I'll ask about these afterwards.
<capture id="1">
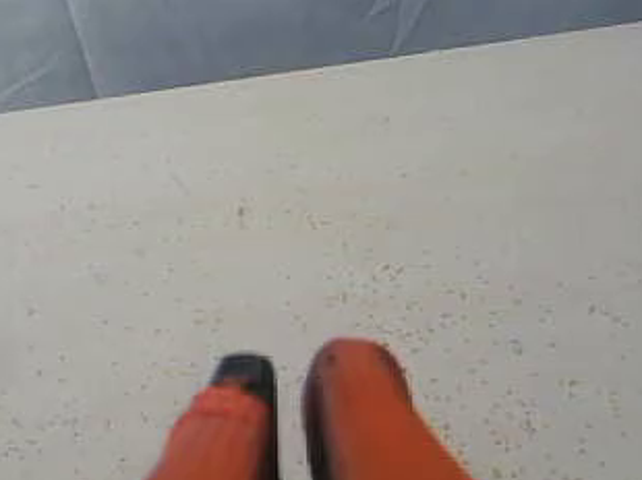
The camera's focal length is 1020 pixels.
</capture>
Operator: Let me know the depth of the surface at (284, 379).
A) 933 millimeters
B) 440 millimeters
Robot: B
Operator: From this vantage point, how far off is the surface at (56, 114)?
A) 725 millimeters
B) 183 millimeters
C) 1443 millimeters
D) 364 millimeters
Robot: A
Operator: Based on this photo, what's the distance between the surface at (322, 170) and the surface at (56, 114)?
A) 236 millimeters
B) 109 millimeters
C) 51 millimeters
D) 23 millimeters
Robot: A
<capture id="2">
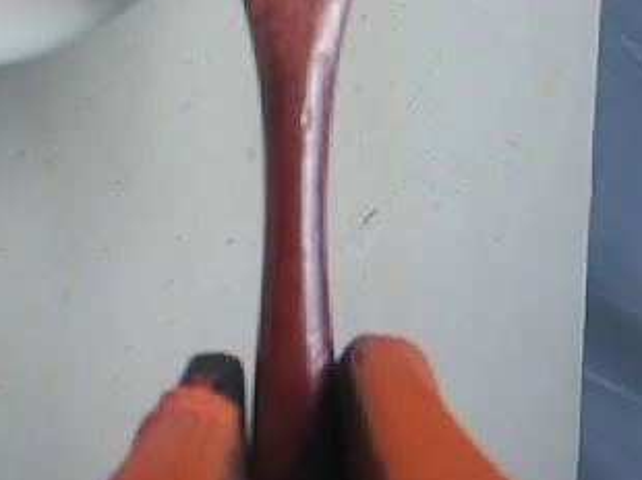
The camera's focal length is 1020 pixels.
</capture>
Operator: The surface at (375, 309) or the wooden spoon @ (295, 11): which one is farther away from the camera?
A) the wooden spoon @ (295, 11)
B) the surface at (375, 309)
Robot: B
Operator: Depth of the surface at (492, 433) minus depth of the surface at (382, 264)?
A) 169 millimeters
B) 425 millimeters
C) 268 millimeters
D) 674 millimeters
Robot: A
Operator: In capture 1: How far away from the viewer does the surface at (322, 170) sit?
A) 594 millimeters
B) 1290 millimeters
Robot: A
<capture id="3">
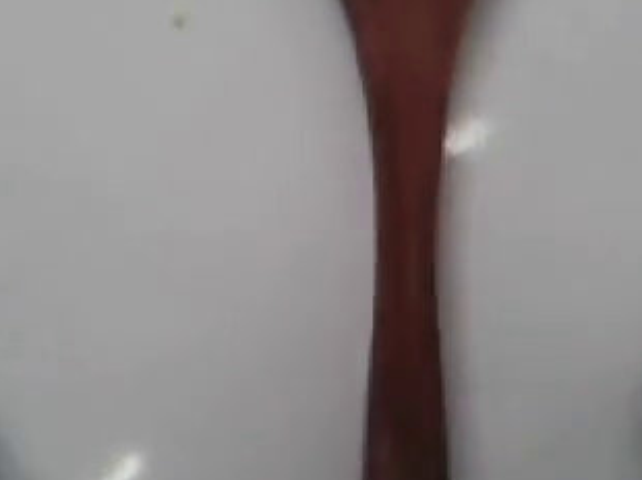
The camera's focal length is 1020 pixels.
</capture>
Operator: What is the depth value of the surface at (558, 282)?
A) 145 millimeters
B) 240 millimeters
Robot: A
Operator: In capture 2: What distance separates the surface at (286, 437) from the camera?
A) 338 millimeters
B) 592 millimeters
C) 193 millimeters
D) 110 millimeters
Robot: D
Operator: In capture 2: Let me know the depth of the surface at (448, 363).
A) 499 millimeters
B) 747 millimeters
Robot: A
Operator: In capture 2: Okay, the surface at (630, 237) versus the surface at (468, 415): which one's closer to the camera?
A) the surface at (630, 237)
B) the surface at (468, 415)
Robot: B
